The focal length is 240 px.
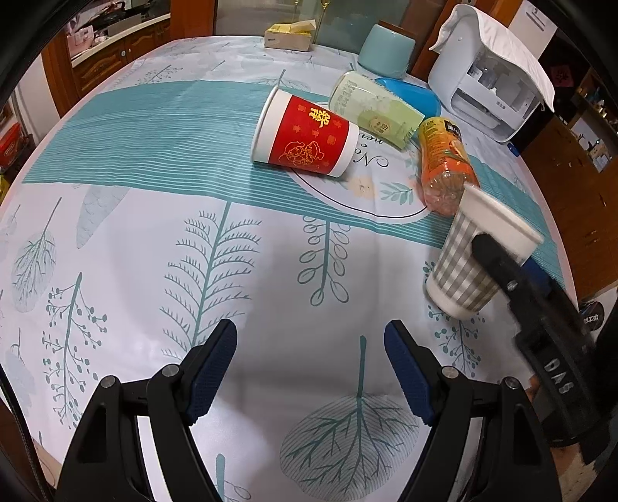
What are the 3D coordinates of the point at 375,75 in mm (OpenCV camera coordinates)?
(150, -411, 388)

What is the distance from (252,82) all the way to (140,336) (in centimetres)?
34.8

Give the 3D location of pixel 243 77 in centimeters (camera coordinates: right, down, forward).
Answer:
(-9.8, -28.4, 27.5)

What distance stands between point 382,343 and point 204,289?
128mm

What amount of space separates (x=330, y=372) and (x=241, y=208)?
0.443 ft

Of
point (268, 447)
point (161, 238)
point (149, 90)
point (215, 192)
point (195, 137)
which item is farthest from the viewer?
point (149, 90)

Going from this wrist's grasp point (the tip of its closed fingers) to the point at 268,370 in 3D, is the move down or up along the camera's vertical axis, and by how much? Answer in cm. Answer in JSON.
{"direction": "down", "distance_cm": 3.2}

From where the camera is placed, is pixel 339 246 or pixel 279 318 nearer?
pixel 279 318

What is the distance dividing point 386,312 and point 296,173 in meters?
0.140

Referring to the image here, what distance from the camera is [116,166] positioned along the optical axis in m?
0.169

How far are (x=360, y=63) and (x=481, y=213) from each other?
50.7 cm

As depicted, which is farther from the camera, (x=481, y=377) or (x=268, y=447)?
(x=481, y=377)

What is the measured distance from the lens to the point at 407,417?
0.135 meters

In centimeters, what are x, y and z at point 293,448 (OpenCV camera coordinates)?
(-0.9, 11.7, 11.5)

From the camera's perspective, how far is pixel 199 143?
0.652 feet

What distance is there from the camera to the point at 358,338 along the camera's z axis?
15.4 cm

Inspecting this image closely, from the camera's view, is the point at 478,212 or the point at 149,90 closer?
the point at 478,212

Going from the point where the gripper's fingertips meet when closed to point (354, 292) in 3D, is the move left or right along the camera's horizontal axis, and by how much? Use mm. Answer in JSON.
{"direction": "right", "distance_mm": 34}

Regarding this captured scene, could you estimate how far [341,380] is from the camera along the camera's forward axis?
14.0 centimetres

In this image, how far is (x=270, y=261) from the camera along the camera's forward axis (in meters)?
0.165

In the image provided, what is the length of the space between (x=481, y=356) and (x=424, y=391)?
0.543 feet

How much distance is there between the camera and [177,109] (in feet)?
0.714

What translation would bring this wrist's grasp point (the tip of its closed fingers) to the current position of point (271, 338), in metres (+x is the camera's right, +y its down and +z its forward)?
(-0.022, 0.013, 0.013)

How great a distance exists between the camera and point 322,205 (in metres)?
0.194

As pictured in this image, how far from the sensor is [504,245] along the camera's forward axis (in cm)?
10.1

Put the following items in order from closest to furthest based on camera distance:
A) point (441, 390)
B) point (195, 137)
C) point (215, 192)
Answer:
point (441, 390) < point (215, 192) < point (195, 137)

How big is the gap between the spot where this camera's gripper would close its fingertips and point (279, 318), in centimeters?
2.6
